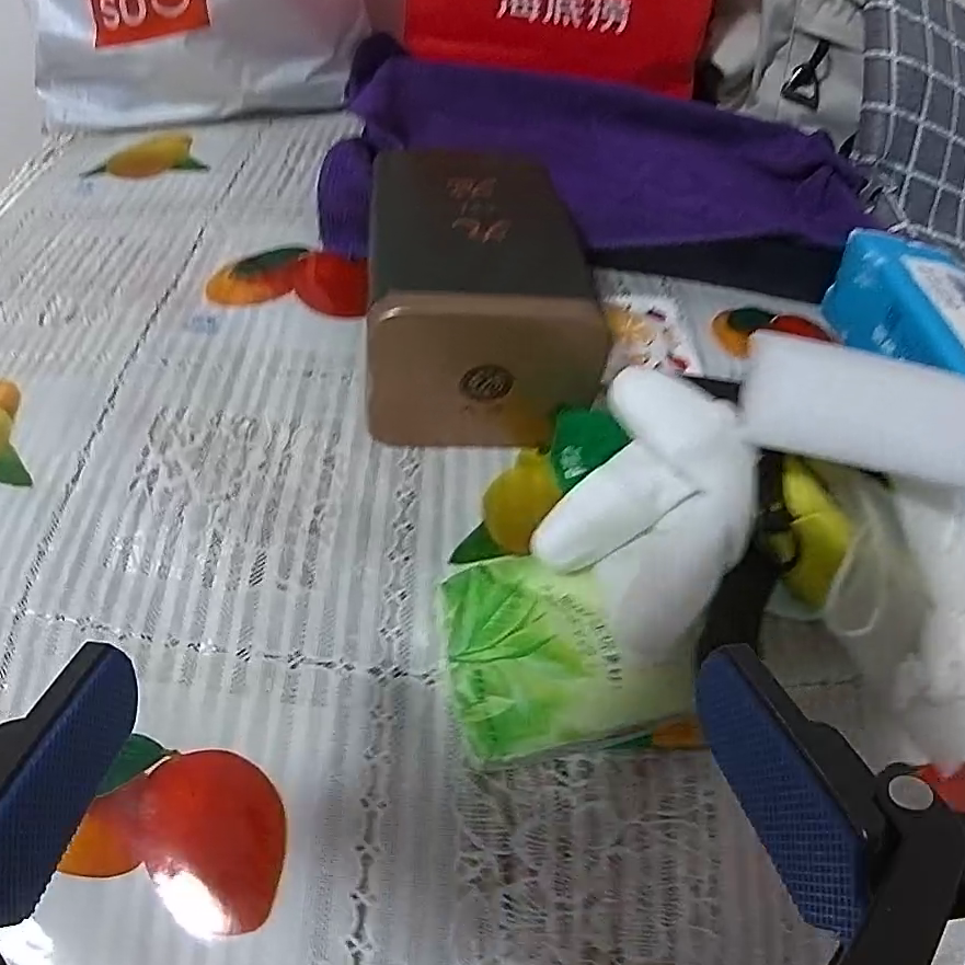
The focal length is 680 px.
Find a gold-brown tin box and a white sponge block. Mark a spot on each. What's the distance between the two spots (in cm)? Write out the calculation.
Gold-brown tin box: at (480, 307), depth ≈ 20.6 cm
White sponge block: at (876, 403), depth ≈ 15.4 cm
Gap across the image ≈ 11.2 cm
Depth gap = 20.6 - 15.4 = 5.2 cm
Distance = sqrt(gap across the image^2 + depth gap^2) = sqrt(11.2^2 + 5.2^2) = 12.3 cm
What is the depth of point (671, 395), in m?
0.18
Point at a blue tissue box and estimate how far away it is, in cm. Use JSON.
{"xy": [944, 319], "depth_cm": 24.2}
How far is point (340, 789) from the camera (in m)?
0.17
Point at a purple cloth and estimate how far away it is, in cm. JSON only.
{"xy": [594, 159], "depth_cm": 41.1}
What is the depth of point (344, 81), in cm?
42.5
